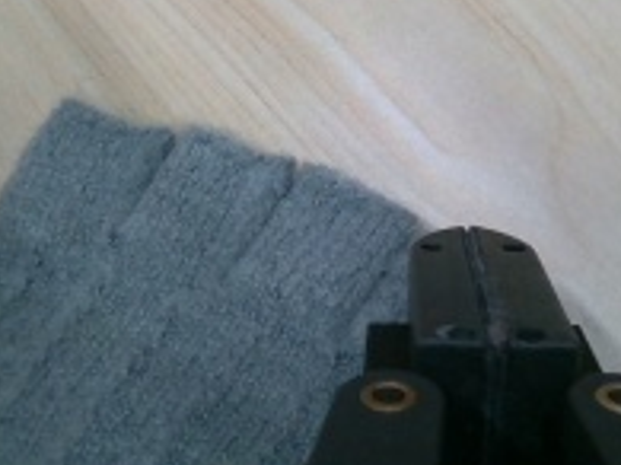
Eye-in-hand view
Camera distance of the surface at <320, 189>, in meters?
0.124 m
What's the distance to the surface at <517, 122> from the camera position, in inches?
5.1 in
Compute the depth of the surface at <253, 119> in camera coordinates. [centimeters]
13.8 cm
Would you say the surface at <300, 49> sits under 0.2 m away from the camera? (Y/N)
Y
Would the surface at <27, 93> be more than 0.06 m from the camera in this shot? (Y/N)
Y
